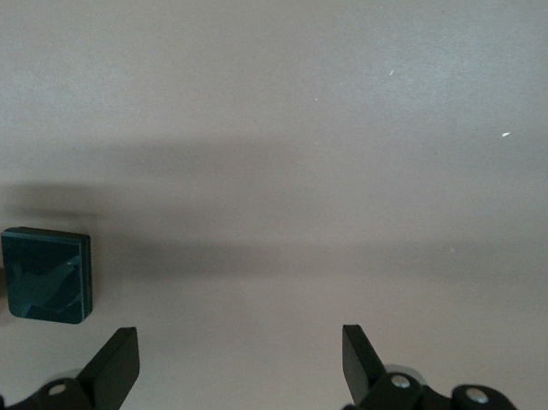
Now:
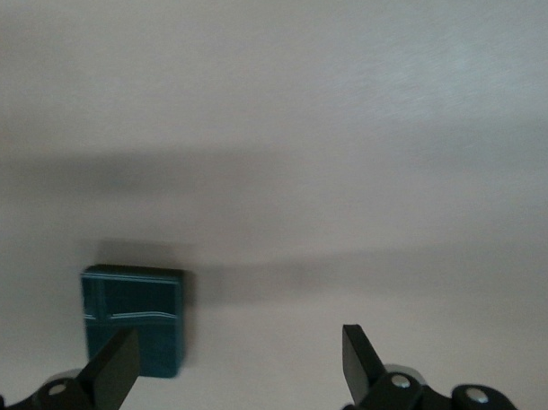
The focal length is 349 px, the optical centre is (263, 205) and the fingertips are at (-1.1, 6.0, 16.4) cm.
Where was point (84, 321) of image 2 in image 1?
[5, 275]
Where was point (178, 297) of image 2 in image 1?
[80, 256]
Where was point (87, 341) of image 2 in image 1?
[8, 294]
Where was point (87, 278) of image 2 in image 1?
[6, 237]
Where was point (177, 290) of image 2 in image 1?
[80, 250]
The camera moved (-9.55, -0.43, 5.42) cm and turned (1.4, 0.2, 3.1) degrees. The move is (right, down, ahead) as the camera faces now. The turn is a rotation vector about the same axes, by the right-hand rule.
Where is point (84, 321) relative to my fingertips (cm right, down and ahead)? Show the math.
Same point in image 1: (5, 275)
Lens distortion: small
Without the rotation = (5, 275) rotated by (-1.4, -0.2, -3.1) degrees = (6, 298)
Shift in x = 6 − 84 = -78 px
Pixels from centre = 6 − 263 = -257 px
Depth = (focal length × move right − pixels from centre × move ahead) / shift = (349 × (-9.55) − (-257) × 5.42) / (-78) = (-3332.95 − (-1392.94)) / (-78) = -1940.01 / (-78) = 24.9 cm
Right of the camera ≈ -12.9 cm
Down from the camera ≈ 8.4 cm
Offset = (right, down, depth) − fingertips = (-12.9, 8.4, 24.9) − (-1.1, 6.0, 16.4) = (-11.8, 2.4, 8.5) cm
Between the fingers? no
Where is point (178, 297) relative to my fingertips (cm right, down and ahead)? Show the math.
Same point in image 1: (80, 256)
Lens distortion: small
Without the rotation = (80, 256) rotated by (-1.4, -0.2, -3.1) degrees = (81, 275)
Shift in x = 81 − 178 = -97 px
Pixels from centre = 81 − 263 = -182 px
Depth = (focal length × move right − pixels from centre × move ahead) / shift = (349 × (-9.55) − (-182) × 5.42) / (-97) = (-3332.95 − (-986.44)) / (-97) = -2346.51 / (-97) = 24.2 cm
Right of the camera = (x − centre x) × depth / focal length = (178 − 263) × 24.2 / 349 = -5.9 cm
Down from the camera = (y − centre y) × depth / focal length = (297 − 205) × 24.2 / 349 = 6.4 cm
Offset = (right, down, depth) − fingertips = (-5.9, 6.4, 24.2) − (-1.1, 6.0, 16.4) = (-4.8, 0.4, 7.8) cm
Between the fingers? no
